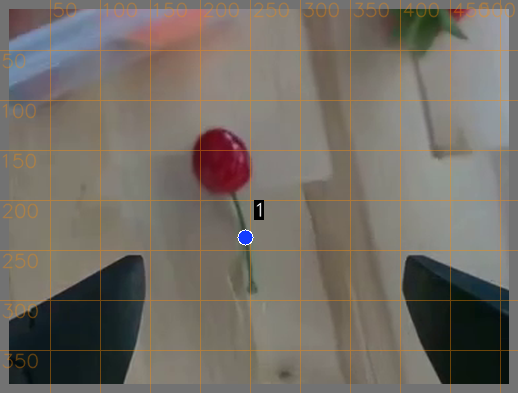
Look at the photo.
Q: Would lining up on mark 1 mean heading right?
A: No.
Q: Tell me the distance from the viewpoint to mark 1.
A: Looks like 6.8in.
